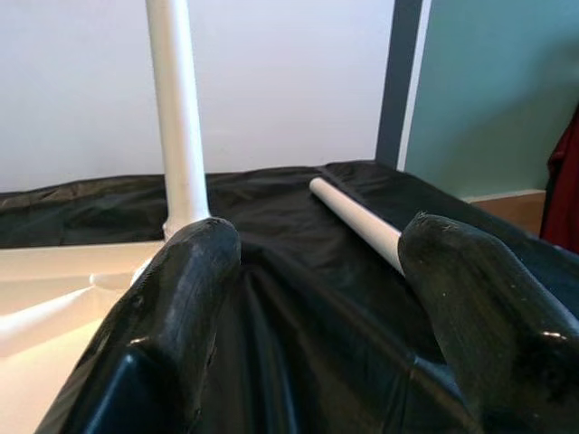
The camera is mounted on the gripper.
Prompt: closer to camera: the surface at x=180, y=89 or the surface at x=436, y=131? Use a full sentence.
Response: Of the surface at x=180, y=89 and the surface at x=436, y=131, nearest the camera position is the surface at x=180, y=89.

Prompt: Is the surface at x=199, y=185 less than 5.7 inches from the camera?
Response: no

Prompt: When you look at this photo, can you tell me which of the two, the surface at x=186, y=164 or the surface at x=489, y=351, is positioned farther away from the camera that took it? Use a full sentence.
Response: Comparing the surface at x=186, y=164 with the surface at x=489, y=351, the object at greater depth is the surface at x=186, y=164.

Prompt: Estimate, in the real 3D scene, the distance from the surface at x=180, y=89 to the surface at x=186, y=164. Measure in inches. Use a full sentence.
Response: The straight-line distance between the surface at x=180, y=89 and the surface at x=186, y=164 is 2.6 inches.

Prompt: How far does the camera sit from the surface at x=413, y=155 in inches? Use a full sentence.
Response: The camera's distance to the surface at x=413, y=155 comes out to 36.5 inches.

